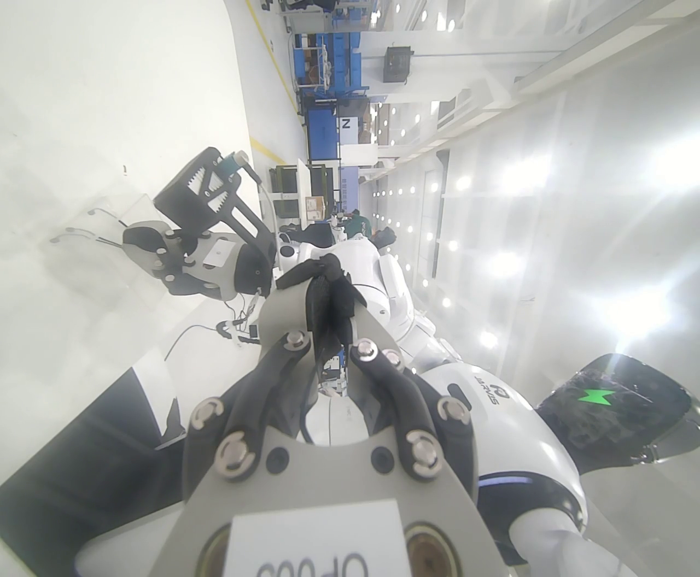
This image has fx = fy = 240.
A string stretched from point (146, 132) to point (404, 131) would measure 286.6 inches.
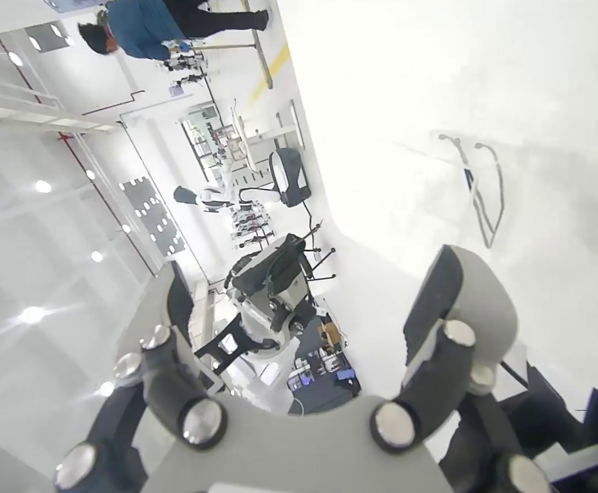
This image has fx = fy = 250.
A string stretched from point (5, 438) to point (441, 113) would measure 203.9 inches.
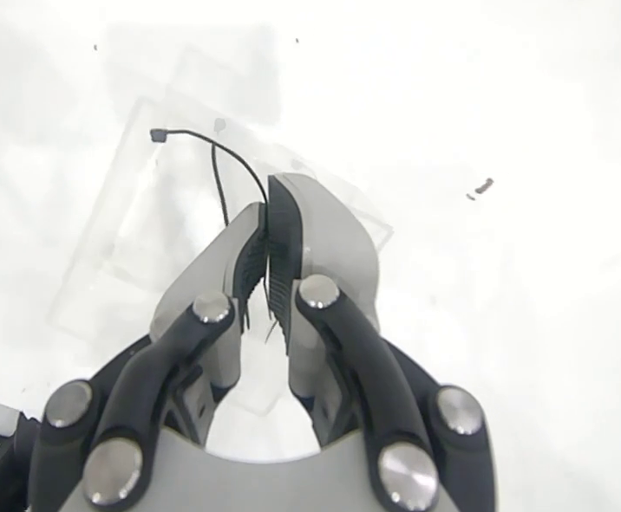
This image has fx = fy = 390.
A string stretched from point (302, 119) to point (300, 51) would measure 1.0 inches.
